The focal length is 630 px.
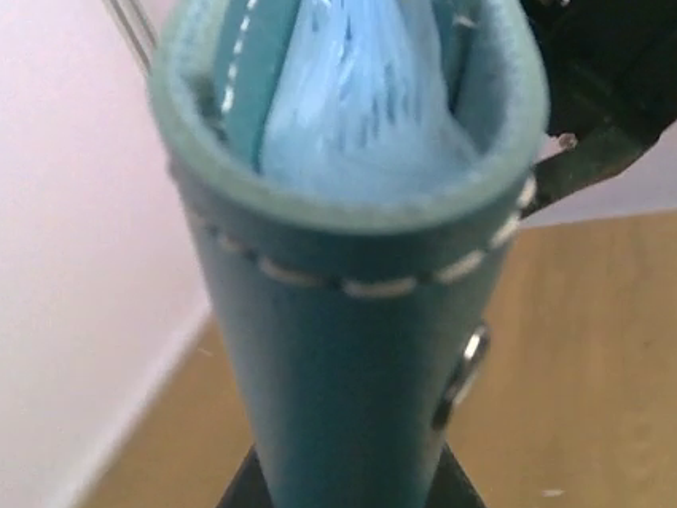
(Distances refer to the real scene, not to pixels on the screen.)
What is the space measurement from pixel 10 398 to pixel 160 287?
225 mm

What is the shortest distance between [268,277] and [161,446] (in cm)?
66.1

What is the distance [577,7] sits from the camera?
18.0 cm

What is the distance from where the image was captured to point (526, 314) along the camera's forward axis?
1.958ft

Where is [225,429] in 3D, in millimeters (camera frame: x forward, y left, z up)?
(635, 112, -173)

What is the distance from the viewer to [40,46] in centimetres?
66.7

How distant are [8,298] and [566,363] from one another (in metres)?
0.520

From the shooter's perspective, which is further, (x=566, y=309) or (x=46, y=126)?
(x=46, y=126)

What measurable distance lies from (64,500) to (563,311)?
20.44 inches

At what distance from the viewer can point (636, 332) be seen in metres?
0.527

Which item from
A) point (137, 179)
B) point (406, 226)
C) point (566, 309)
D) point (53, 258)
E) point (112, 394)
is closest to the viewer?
point (406, 226)

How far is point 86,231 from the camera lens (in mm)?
700

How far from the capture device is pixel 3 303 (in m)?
0.607

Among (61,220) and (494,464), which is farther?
(61,220)

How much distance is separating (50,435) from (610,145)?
0.625 metres

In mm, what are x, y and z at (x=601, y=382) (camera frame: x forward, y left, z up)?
(501, -210, -102)

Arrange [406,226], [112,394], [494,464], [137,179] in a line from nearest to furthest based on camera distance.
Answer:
1. [406,226]
2. [494,464]
3. [112,394]
4. [137,179]

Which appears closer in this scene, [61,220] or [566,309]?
[566,309]

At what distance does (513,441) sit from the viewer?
1.607 ft

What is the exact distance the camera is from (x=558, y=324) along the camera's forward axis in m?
0.571

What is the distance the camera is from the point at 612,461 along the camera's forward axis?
444mm

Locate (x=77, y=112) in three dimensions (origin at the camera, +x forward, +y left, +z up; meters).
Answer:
(0.701, 0.296, 0.161)
